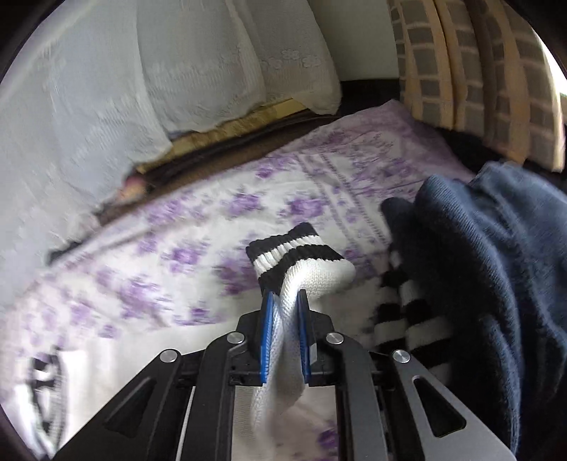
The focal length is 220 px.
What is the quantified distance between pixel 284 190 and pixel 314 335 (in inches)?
8.15

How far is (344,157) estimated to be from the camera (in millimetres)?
270

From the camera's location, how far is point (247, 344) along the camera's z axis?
7.8cm

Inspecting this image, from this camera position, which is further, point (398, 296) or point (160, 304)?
point (160, 304)

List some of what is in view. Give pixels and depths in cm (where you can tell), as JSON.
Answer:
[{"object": "dark blue garment", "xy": [496, 283]}, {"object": "striped cuff", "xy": [291, 255], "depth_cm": 14.3}, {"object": "white sleeve", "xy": [283, 354], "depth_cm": 10.0}]

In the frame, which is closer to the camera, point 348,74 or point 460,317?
point 460,317

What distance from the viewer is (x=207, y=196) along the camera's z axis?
0.898ft

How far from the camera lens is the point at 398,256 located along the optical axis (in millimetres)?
124

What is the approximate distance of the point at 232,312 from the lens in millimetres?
190

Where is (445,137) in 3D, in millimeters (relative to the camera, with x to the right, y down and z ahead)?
(294, -192, 287)

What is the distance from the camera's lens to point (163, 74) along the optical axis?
29.5 cm

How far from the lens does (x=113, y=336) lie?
19.2 cm

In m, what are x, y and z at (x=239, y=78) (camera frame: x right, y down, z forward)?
(-0.102, -0.358, 0.374)

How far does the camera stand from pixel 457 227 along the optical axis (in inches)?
2.68

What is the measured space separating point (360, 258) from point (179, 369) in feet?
0.592

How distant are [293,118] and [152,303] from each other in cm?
47.9

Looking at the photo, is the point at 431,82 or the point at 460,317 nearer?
the point at 460,317

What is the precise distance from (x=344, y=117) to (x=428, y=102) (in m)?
0.160
